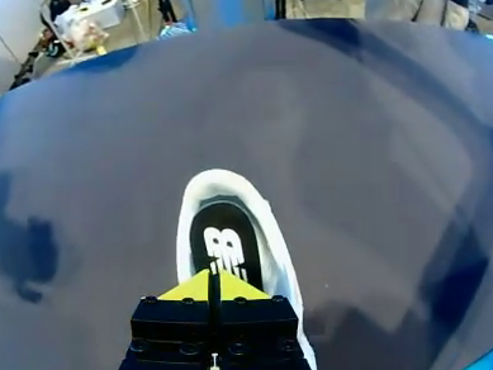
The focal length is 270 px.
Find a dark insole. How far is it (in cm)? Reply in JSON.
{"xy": [222, 231], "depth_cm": 22.1}
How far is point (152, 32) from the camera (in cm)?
183.4
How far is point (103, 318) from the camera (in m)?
0.269
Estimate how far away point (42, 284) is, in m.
0.299
